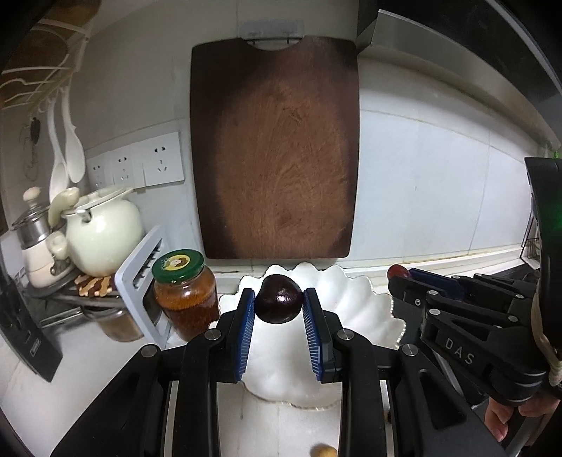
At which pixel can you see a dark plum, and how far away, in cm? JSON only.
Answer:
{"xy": [279, 303], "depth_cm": 11.3}

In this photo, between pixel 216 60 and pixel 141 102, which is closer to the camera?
pixel 216 60

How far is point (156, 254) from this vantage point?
0.349m

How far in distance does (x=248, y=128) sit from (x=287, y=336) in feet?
1.100

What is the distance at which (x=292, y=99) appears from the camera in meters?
0.273

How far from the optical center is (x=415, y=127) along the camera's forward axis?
30.7cm

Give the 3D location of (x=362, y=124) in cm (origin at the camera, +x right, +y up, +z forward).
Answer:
(14.3, 19.5, 31.2)

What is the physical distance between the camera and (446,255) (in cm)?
43.7

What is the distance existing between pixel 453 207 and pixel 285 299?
0.495 meters

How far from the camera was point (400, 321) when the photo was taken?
0.870 feet

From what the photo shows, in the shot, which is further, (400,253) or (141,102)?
(400,253)

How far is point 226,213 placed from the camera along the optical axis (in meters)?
0.352

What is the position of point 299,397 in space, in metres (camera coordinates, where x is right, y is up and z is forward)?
(0.027, -0.205, 0.225)

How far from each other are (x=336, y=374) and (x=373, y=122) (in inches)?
14.94

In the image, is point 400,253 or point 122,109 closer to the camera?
point 122,109

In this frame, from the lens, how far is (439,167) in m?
0.340

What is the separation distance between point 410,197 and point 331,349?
16.03 inches

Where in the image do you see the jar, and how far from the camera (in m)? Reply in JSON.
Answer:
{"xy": [184, 292], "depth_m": 0.275}

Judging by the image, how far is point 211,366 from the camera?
61 millimetres
